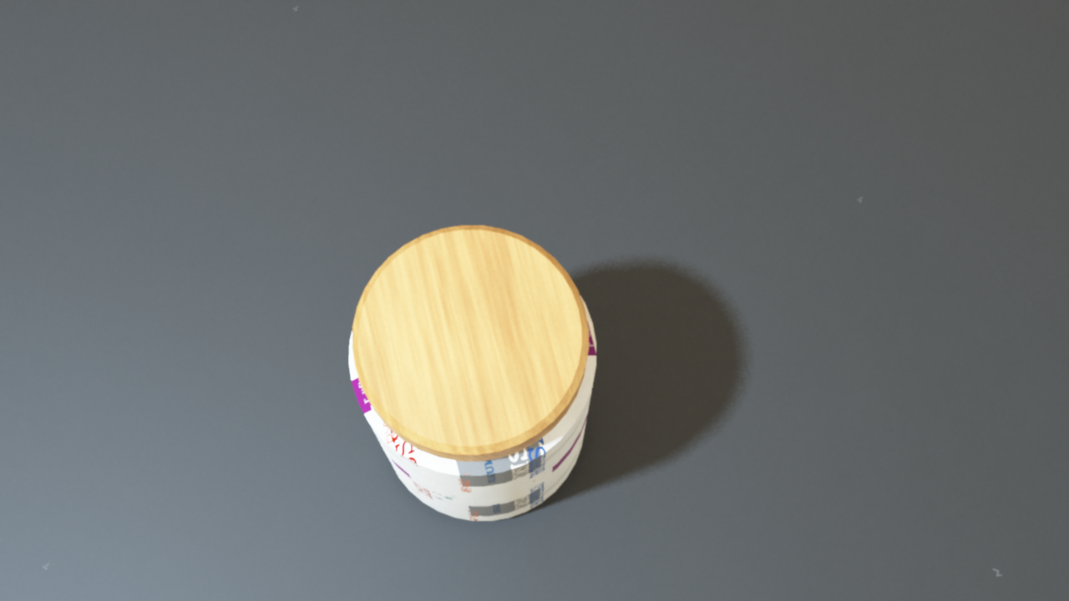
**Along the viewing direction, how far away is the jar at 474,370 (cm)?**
41.6

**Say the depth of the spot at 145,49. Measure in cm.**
57.8

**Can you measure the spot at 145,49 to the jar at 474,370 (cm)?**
23.9

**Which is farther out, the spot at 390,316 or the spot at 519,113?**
spot at 519,113

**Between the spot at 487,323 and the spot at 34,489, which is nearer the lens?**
spot at 487,323

